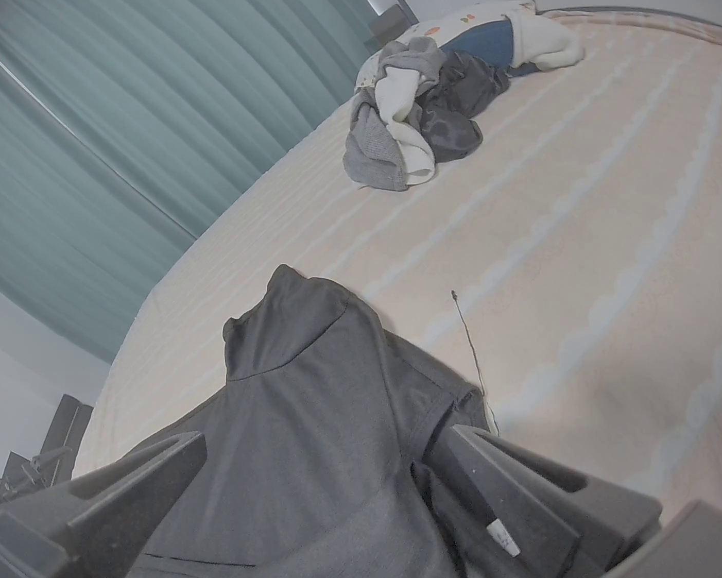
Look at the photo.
Which of the point at (111,209) and the point at (425,208) is at the greater distance from the camera?
A. the point at (111,209) B. the point at (425,208)
=> A
Estimate the distance from the camera to the point at (407,386).
A. 6.5 in B. 4.5 in C. 3.1 in
=> A
What depth would a depth sensor at the camera report for the point at (483,416)?
A. 34.2 in B. 18.5 in C. 5.4 in D. 10.0 in
=> C
